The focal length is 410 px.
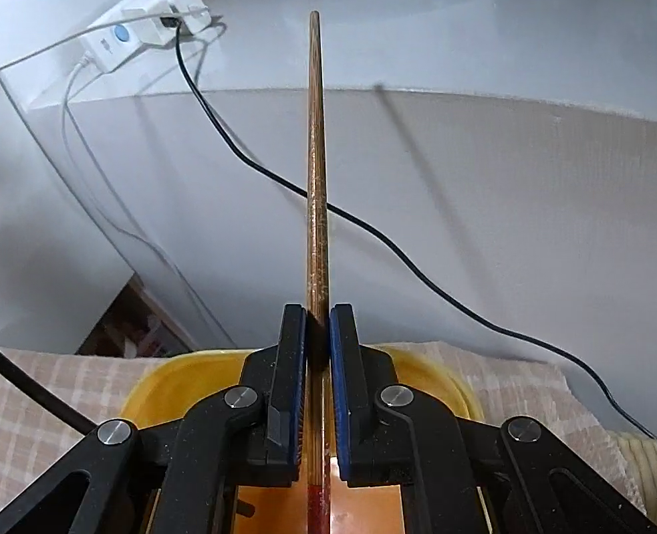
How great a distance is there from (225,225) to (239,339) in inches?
11.90

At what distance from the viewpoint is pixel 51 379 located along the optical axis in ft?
1.082

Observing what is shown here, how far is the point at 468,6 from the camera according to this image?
0.739ft

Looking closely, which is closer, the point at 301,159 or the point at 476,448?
the point at 476,448

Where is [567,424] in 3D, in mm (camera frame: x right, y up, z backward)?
(160, -113, -230)

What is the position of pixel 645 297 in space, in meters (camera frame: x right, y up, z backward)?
(0.188, -0.026, -0.190)

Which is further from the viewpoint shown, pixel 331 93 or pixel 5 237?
pixel 5 237

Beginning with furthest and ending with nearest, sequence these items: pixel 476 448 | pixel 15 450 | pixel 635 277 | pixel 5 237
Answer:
pixel 5 237 > pixel 15 450 > pixel 635 277 > pixel 476 448

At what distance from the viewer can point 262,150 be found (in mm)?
240

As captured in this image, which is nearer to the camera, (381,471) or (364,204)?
(381,471)

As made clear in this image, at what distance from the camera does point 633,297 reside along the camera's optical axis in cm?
19.5

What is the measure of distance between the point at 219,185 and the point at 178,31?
0.147 meters

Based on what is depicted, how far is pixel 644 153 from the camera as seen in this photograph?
133 millimetres

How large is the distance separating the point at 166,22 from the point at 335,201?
9.06 inches

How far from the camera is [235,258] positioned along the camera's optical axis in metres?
0.388

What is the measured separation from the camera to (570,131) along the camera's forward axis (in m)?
0.146

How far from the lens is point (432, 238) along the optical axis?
0.236 metres

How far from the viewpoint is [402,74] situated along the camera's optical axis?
0.179m

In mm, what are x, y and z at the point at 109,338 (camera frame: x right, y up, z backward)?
(-368, -132, -622)

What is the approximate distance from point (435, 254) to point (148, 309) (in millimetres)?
577

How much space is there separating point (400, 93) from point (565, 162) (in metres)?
0.083

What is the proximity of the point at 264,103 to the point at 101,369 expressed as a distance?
283 millimetres

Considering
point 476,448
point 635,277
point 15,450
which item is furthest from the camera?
point 15,450
